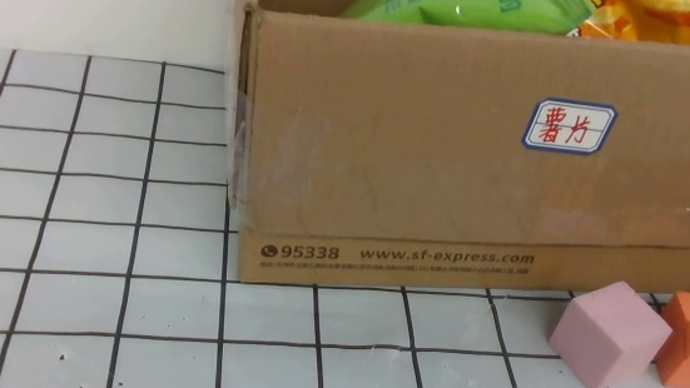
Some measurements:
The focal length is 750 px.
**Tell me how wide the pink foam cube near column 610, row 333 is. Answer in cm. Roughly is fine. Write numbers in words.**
five centimetres

